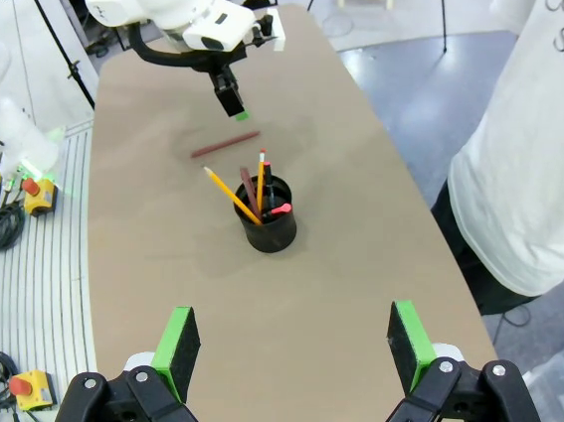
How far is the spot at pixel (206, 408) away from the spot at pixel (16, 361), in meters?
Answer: 0.557
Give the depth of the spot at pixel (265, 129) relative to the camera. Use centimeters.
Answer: 69.4
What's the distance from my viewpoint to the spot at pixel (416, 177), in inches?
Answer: 67.2
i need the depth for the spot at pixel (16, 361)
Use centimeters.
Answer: 63.6
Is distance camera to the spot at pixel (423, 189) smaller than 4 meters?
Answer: Yes
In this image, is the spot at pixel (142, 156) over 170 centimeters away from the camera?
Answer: No
